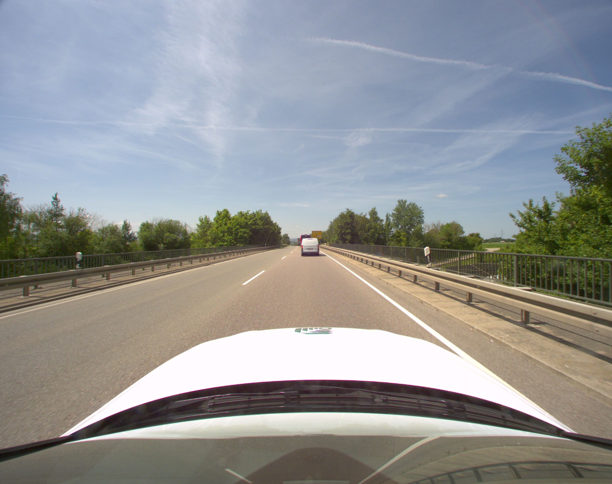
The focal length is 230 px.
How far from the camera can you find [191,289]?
25.4 ft

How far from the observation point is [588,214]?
22.6ft

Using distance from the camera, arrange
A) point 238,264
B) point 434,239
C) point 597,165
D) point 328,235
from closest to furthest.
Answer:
point 597,165, point 238,264, point 328,235, point 434,239

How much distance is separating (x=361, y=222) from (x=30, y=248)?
186 feet

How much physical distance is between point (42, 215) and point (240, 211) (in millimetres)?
30167

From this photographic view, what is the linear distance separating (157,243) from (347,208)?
4720cm

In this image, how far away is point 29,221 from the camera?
101ft

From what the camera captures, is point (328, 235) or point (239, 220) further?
point (328, 235)

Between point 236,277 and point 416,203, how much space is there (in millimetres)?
68470

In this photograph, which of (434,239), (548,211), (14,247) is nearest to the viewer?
(548,211)

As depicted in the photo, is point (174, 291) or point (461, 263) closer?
point (174, 291)

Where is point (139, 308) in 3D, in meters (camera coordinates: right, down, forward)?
(-4.19, 1.64, 5.60)

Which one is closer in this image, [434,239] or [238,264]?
[238,264]

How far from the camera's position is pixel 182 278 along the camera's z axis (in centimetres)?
1053

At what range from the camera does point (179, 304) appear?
584 cm

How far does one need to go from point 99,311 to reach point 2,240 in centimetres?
4141

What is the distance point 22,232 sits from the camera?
3113cm

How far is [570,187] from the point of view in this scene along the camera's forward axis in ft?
25.0

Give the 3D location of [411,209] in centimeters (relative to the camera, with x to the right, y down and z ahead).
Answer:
(2910, -878, 6590)

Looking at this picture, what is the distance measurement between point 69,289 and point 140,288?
2.19 m

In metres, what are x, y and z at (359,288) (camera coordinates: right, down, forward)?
(1.55, 1.48, 7.18)

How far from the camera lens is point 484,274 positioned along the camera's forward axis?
25.0 ft

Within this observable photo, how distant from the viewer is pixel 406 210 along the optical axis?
67520 millimetres
